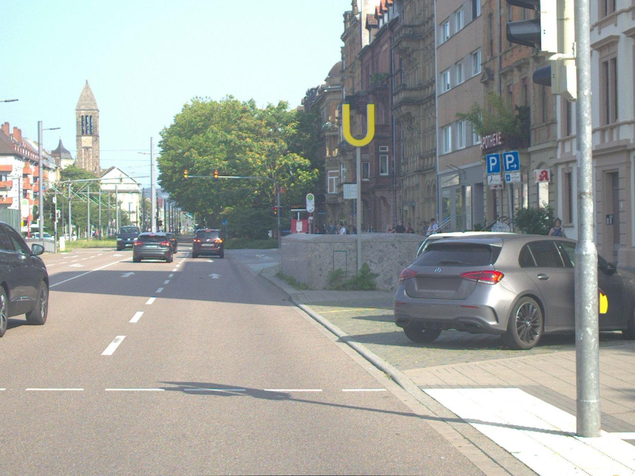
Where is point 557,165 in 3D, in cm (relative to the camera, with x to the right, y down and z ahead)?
(957, -288, 5441)

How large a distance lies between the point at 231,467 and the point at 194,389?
4.04 meters

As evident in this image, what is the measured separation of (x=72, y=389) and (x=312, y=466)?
4359 mm

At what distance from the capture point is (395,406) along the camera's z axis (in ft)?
37.8

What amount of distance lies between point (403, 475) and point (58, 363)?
24.7 ft

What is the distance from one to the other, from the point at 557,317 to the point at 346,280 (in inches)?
626

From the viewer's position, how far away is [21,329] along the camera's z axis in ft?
64.8

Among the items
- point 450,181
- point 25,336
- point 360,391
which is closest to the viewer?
point 360,391

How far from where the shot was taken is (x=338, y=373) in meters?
14.2

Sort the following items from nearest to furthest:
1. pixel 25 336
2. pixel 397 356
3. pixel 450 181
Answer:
pixel 397 356, pixel 25 336, pixel 450 181

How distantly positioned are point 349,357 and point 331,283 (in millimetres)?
16652

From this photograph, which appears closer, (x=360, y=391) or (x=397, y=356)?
(x=360, y=391)

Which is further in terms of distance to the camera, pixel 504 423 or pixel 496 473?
pixel 504 423

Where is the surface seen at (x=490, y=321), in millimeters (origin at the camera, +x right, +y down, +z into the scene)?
(2072, 990, 16296)

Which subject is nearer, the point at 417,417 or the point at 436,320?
the point at 417,417

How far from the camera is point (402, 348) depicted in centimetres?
1696

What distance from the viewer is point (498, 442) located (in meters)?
9.56

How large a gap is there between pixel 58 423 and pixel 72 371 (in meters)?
3.82

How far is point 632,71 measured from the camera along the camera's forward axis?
44218 mm

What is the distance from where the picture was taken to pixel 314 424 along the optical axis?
33.9 ft

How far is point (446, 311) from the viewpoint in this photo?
16449mm

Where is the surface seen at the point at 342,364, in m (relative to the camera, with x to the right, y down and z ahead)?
(0.28, 1.39, 15.10)

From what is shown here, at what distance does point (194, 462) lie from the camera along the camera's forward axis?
8.47m
